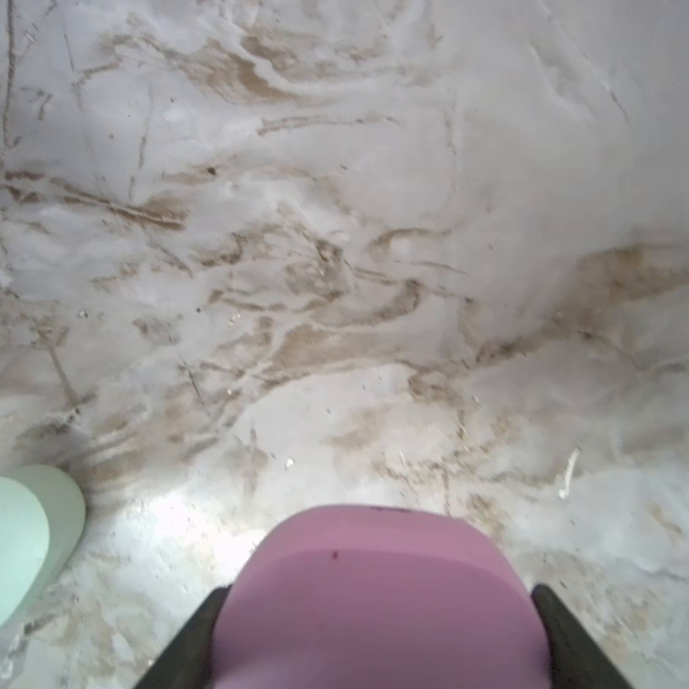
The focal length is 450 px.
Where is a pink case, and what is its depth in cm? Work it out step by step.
Position in the image: (380, 647)
Edge pixels: (214, 633), (544, 633)
Size in pixels = 544 − 214 = 330 px
Real size ≈ 5.7 cm
Distance from the camera = focal length × real size ÷ size in pixels = 450 × 5.7 ÷ 330 = 7.8 cm
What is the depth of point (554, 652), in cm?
7.8
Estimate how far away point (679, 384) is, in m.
0.174
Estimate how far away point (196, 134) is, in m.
0.182
